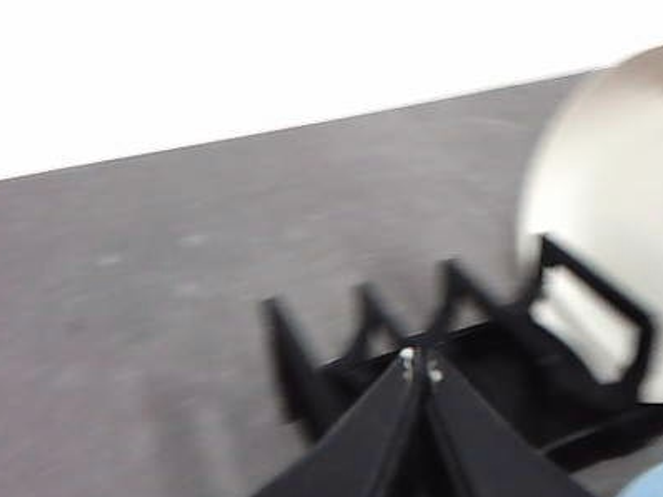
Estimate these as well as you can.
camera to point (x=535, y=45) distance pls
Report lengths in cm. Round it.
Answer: 89 cm
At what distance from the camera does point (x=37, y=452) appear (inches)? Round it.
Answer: 17 in
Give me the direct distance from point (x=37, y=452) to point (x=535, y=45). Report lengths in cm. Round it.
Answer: 71 cm
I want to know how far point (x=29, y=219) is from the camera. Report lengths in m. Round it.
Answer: 0.68 m
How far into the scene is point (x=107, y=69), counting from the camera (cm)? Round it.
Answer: 75 cm
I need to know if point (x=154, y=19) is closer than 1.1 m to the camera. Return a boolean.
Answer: true
